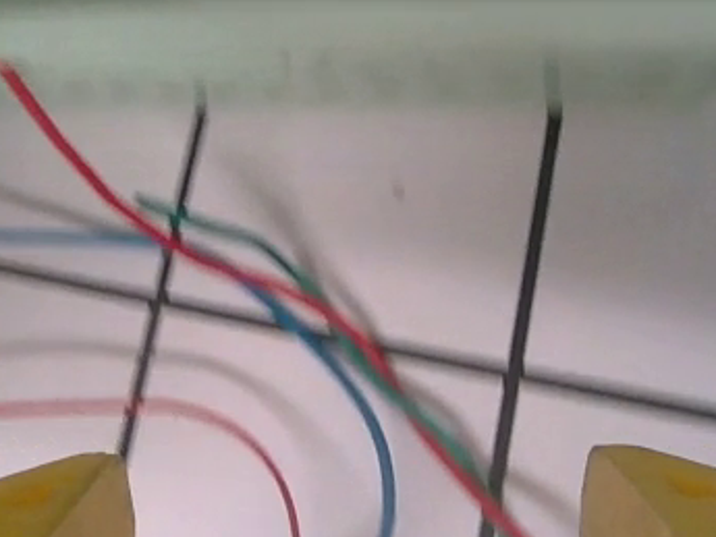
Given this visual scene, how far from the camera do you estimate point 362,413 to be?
0.697 ft

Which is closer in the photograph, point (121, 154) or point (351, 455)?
point (351, 455)

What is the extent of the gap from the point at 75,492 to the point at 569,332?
0.15 meters

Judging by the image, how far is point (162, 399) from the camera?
22.8 cm

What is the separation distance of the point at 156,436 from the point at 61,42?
115 millimetres

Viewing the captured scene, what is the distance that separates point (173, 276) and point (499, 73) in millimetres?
109

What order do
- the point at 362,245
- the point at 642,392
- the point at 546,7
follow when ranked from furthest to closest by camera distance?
the point at 362,245 → the point at 642,392 → the point at 546,7

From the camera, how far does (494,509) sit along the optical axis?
0.659 ft

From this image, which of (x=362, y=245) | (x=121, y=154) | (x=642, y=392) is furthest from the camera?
(x=121, y=154)

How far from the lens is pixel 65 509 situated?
0.254 ft

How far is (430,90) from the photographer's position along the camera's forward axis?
196 mm

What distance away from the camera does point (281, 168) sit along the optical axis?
0.746 feet

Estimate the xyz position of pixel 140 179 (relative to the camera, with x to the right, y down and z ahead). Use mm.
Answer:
(-64, -26, 238)

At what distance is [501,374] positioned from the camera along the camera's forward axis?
8.11 inches

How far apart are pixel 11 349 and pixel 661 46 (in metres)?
0.20

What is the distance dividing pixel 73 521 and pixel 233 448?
0.14 m

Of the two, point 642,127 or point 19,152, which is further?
point 19,152

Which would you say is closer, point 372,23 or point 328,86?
point 372,23

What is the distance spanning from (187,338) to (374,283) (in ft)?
0.18

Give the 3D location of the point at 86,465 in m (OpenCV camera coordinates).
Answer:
(-0.028, 0.020, 0.086)

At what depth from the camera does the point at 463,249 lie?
21.2 centimetres

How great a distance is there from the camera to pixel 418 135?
219mm

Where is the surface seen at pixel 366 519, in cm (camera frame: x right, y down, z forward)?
(0.2, 6.2, 21.0)
